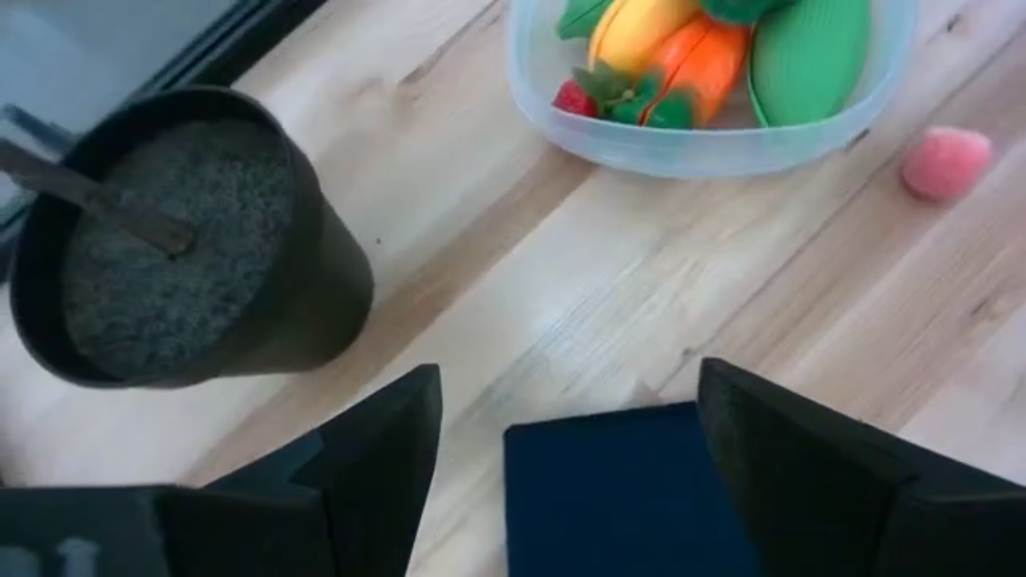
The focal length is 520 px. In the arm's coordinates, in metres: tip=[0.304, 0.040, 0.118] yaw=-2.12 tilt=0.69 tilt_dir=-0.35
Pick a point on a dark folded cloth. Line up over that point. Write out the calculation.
Dark folded cloth: pixel (624, 491)
Where the gripper would land: (589, 429)
Error right in the image ≈ 0.013 m
Error up in the image ≈ -0.026 m
Image right, in the arm's axes = (cos(yaw), sin(yaw)) = (cos(-2.12), sin(-2.12)) = (-0.522, -0.853)
Image up, in the arm's axes = (-sin(yaw), cos(yaw)) = (0.853, -0.522)
Move = error right × image right + error up × image up = 0.013 × (-0.522, -0.853) + (-0.026) × (0.853, -0.522) = (-0.029, 0.002) m
New position = tip + move = (0.304, 0.040) + (-0.029, 0.002) = (0.275, 0.042) m
Distance to move = √((-0.029)² + 0.002²) = 0.029 m
Already lined up (within 0.02 m)? 0.029 ≥ 0.02, so no
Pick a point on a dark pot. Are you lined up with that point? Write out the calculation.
Dark pot: pixel (177, 241)
Where the gripper would land: (589, 429)
Error right in the image ≈ -0.152 m
Error up in the image ≈ 0.066 m
Image right, in the arm's axes = (cos(yaw), sin(yaw)) = (cos(-2.12), sin(-2.12)) = (-0.522, -0.853)
Image up, in the arm's axes = (-sin(yaw), cos(yaw)) = (0.853, -0.522)
Move = error right × image right + error up × image up = -0.152 × (-0.522, -0.853) + 0.066 × (0.853, -0.522) = (0.136, 0.095) m
New position = tip + move = (0.304, 0.040) + (0.136, 0.095) = (0.440, 0.135) m
Distance to move = √(0.136² + 0.095²) = 0.166 m
Lined up (within 0.02 m)? 0.166 ≥ 0.02, so no
